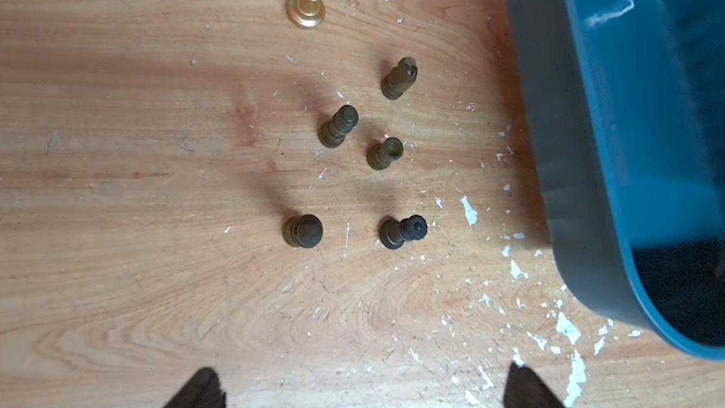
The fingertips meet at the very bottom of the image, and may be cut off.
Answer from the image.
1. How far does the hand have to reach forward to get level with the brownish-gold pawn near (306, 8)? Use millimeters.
212
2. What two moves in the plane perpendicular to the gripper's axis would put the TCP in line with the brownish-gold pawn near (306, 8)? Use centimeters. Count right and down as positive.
(-3.3, -5.3)
